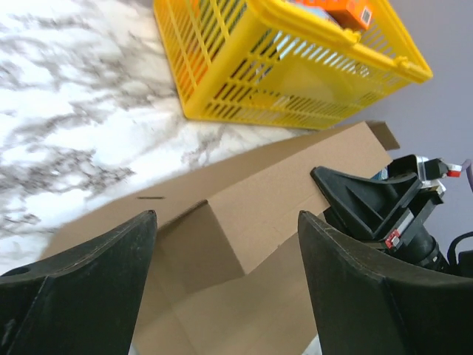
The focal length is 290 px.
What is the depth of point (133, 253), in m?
0.117
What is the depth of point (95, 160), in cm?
36.0
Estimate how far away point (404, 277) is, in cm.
6.5
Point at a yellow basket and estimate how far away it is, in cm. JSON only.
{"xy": [259, 62], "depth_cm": 36.6}
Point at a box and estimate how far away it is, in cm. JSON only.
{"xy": [225, 290], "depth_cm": 38.4}
